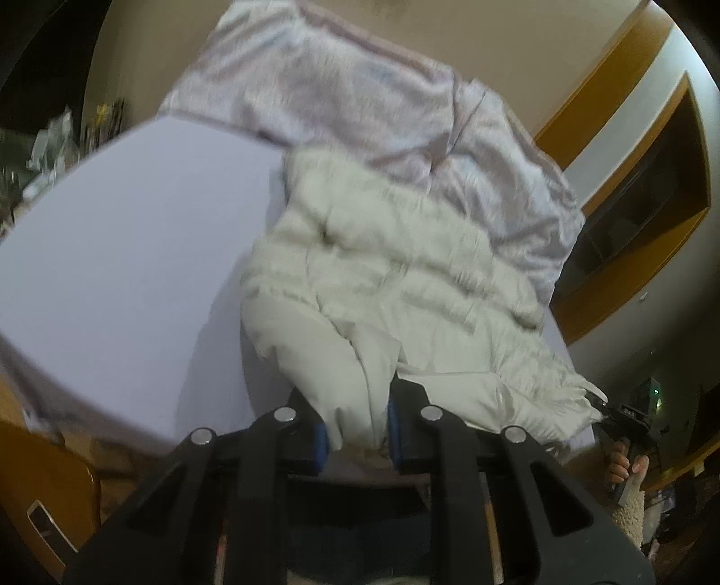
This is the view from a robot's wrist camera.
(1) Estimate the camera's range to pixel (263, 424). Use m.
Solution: About 0.07 m.
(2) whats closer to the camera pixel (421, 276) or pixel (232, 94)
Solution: Pixel (421, 276).
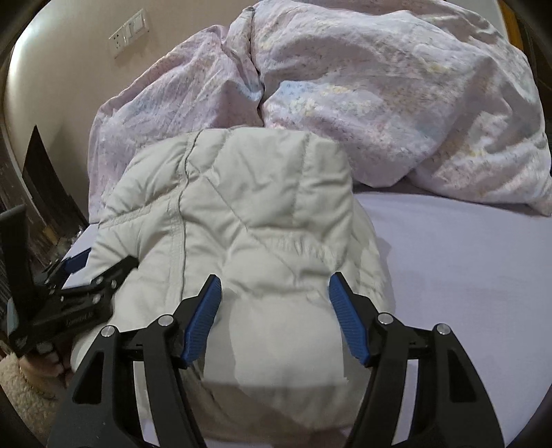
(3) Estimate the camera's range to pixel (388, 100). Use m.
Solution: About 0.21 m.
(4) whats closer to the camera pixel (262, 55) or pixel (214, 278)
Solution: Pixel (214, 278).
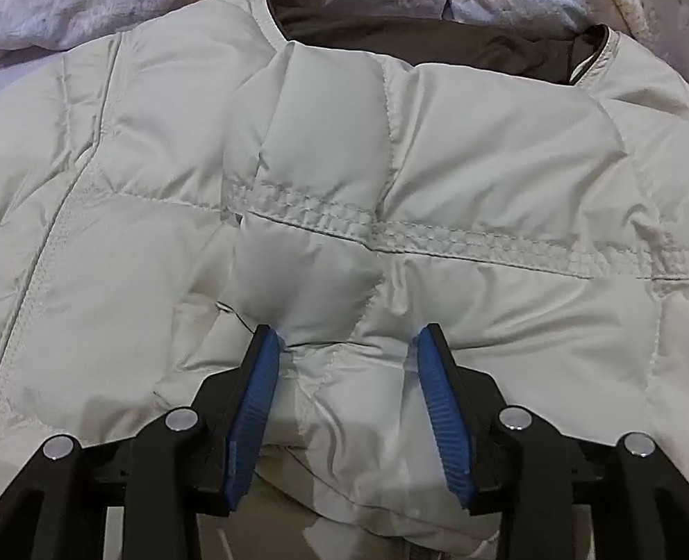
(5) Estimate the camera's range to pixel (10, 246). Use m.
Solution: About 0.14 m.
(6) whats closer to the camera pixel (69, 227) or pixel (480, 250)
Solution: Pixel (480, 250).
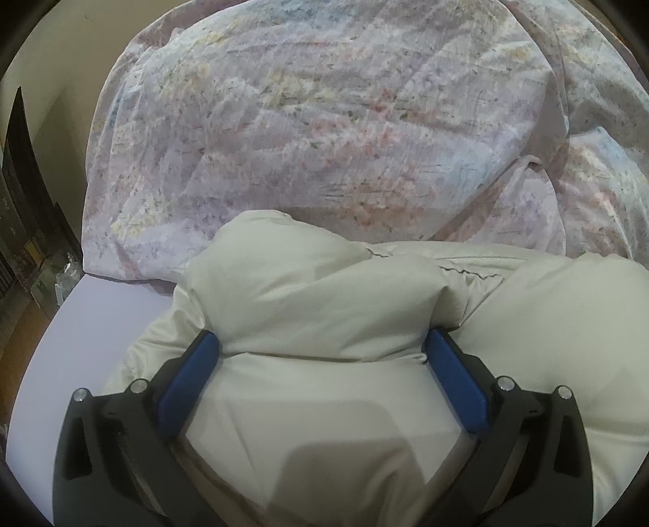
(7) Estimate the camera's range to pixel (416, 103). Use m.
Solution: About 0.12 m.
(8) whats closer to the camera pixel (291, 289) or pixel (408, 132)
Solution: Pixel (291, 289).
